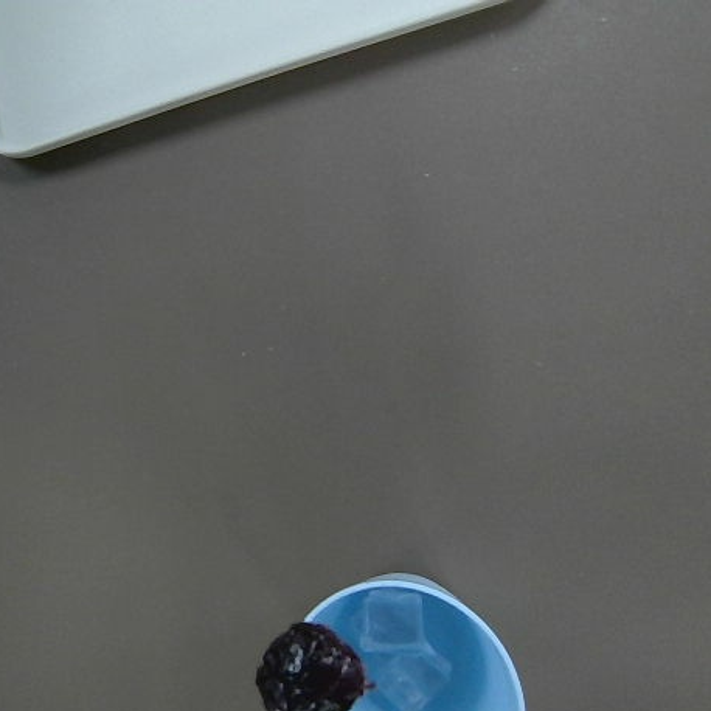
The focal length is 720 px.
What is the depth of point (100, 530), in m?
0.34
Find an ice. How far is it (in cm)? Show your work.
Pixel: (412, 679)
Edge pixels: (382, 705), (431, 647)
Apparent span = √((431 - 382)² + (705 - 647)²) = 76 px
Actual span ≈ 3.1 cm
Distance = focal length · actual span / apparent span = 720 · 3.1 / 76 = 29.4 cm
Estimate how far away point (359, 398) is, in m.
0.32
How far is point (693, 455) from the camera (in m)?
0.29
